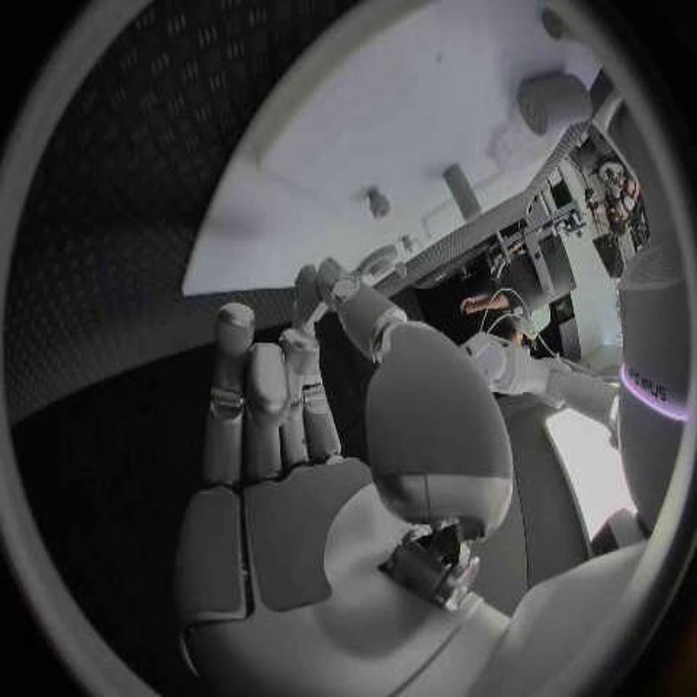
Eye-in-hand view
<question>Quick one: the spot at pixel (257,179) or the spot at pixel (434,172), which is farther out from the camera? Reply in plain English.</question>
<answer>the spot at pixel (434,172)</answer>
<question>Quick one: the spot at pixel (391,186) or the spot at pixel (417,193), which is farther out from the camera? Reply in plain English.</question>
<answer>the spot at pixel (417,193)</answer>
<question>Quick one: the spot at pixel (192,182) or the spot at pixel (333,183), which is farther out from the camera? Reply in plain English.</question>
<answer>the spot at pixel (333,183)</answer>
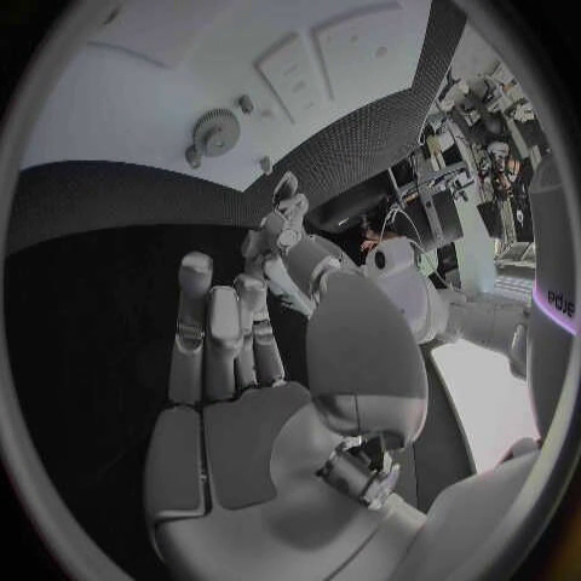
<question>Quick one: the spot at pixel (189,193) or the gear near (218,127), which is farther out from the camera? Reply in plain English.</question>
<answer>the spot at pixel (189,193)</answer>
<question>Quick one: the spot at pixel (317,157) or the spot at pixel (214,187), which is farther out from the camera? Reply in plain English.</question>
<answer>the spot at pixel (317,157)</answer>
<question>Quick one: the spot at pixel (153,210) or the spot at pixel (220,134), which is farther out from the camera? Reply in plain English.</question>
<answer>the spot at pixel (153,210)</answer>
